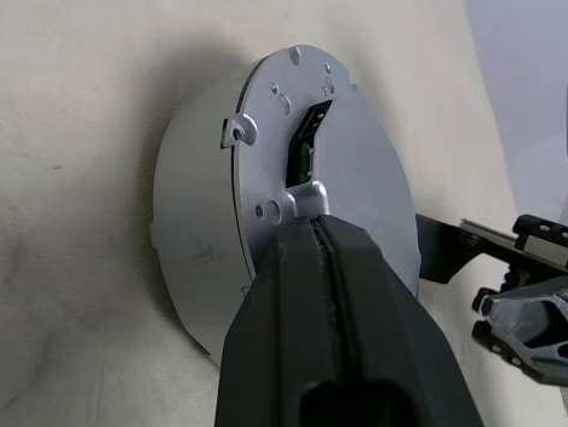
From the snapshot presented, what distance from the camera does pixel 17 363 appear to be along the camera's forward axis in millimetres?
93

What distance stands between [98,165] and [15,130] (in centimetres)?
1.9

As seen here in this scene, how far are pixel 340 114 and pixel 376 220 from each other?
1.19 inches

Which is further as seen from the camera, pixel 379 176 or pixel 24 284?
pixel 379 176

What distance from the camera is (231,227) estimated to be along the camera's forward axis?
0.315ft

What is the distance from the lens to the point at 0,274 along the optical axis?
0.314 feet

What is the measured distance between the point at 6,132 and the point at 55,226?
0.025 meters

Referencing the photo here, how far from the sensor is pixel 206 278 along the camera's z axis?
10.1 cm

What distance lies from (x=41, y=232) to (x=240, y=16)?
0.350ft

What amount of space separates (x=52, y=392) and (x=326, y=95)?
100 millimetres

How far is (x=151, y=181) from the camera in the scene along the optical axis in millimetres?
117

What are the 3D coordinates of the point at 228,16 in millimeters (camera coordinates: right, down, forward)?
(-20, -70, 164)

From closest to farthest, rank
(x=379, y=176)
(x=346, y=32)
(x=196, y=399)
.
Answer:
(x=196, y=399) → (x=379, y=176) → (x=346, y=32)

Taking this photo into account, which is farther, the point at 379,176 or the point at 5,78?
the point at 379,176

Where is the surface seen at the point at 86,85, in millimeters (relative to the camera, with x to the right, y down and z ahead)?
(-47, -31, 111)

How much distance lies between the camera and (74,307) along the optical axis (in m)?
0.105

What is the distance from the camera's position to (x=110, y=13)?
12.1 centimetres

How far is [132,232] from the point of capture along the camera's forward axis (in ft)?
0.374

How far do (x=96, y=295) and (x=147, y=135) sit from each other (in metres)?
0.042

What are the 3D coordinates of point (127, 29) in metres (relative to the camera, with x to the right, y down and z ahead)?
(-0.042, -0.050, 0.125)

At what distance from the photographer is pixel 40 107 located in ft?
0.329

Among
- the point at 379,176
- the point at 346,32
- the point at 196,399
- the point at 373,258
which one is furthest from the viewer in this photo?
the point at 346,32
